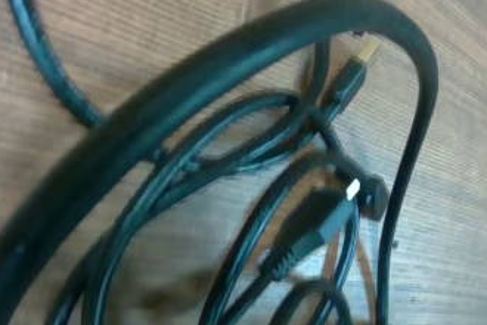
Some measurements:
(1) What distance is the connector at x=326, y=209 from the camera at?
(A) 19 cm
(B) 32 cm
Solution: A
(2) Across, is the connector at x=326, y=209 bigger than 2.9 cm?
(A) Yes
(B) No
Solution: B
